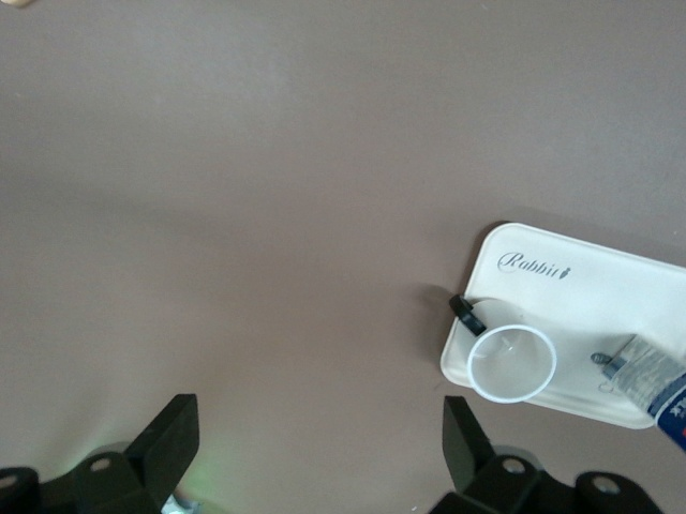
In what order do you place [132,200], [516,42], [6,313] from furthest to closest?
[6,313] → [132,200] → [516,42]

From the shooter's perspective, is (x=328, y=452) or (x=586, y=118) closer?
(x=586, y=118)

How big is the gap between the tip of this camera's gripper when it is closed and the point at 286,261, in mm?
365

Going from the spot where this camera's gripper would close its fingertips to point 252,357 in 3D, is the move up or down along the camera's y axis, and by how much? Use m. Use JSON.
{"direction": "down", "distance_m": 0.066}

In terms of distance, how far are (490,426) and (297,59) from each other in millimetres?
529

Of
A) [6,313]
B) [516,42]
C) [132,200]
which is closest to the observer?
[516,42]

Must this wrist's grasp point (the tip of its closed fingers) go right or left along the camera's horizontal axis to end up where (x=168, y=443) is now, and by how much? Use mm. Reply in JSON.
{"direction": "left", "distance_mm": 45}

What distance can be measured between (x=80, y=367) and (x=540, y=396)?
632mm

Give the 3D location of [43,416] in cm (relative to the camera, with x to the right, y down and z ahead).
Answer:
(-44.3, 22.6, 60.1)

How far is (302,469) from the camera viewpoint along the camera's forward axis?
23.79 inches

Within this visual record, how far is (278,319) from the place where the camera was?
0.540 m

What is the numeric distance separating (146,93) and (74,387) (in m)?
0.418

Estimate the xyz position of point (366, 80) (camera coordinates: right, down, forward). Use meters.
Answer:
(0.022, -0.199, 0.457)

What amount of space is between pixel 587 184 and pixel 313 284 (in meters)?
0.344

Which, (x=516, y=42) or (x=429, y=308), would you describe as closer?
(x=516, y=42)

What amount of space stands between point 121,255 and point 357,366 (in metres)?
0.337

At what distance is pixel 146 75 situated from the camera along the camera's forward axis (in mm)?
466

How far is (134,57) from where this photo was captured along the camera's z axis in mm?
461

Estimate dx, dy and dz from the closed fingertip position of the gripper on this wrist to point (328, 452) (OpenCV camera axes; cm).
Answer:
(-1.5, 21.2, 43.0)

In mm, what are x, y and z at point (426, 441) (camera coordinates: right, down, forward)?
(112, 253, 581)

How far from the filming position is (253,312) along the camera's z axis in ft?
1.769

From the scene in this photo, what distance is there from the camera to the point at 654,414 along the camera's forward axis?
1.427 ft

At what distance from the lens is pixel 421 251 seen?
0.507m

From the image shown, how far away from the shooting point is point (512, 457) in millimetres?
107

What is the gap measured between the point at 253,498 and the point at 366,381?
0.266m

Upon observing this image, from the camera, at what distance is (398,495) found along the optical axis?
609 mm

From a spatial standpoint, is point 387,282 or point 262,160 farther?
point 387,282
